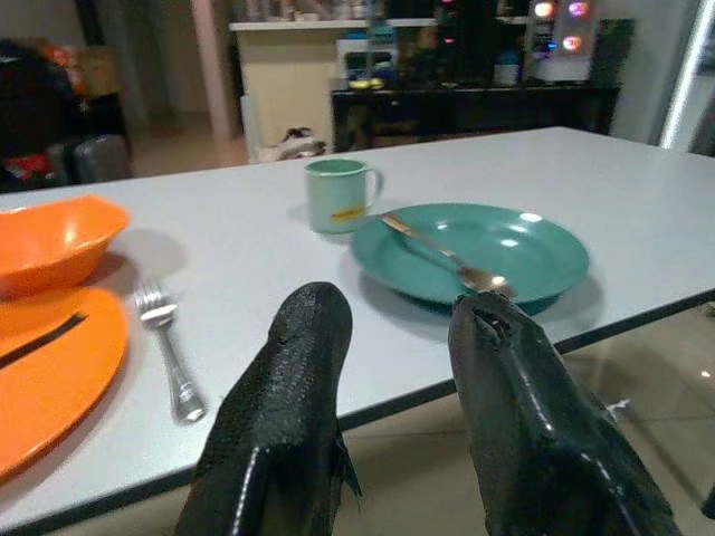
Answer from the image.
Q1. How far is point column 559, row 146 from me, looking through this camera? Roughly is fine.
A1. Point column 559, row 146 sits 0.91 m from the camera.

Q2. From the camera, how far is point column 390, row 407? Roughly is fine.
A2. From the viewpoint of this photo, point column 390, row 407 is 0.30 m away.

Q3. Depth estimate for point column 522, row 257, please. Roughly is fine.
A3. The range from the camera to point column 522, row 257 is 0.46 m.

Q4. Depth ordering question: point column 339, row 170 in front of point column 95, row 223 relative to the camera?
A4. No

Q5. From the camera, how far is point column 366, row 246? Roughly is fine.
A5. From the viewpoint of this photo, point column 366, row 246 is 0.43 m away.

